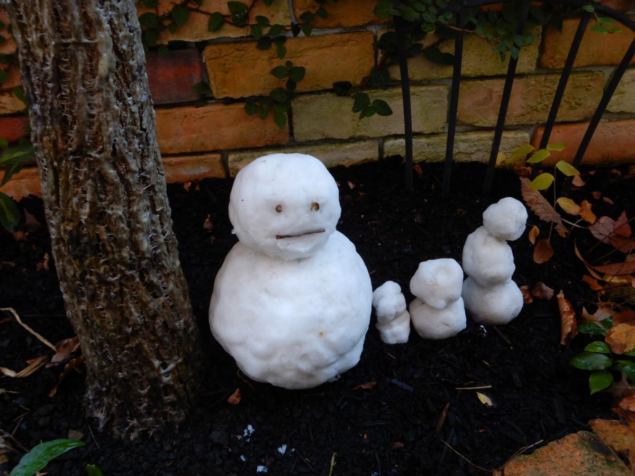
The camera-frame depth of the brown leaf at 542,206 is 96.3 cm.
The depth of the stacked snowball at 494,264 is 82.7 cm.
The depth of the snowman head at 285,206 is 72.5 cm.
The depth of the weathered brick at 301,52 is 98.0 cm.
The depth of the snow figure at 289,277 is 76.2 cm.
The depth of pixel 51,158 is 66.9 cm.
